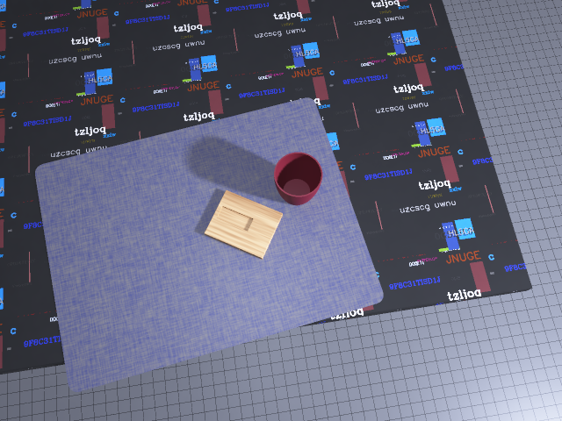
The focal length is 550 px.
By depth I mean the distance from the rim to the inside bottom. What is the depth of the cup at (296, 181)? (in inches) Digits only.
3.3

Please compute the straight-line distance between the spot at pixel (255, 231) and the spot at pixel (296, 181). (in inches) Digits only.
5.0

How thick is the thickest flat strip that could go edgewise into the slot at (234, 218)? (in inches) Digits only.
1.0

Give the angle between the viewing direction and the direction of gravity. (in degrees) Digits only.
19

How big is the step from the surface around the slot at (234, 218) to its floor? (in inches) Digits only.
0.2

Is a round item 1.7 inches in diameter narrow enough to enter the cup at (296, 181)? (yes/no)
Yes

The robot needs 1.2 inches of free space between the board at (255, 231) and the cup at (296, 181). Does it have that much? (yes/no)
No

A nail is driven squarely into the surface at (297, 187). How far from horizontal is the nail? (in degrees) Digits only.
90

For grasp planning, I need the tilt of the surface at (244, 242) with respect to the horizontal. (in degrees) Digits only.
0

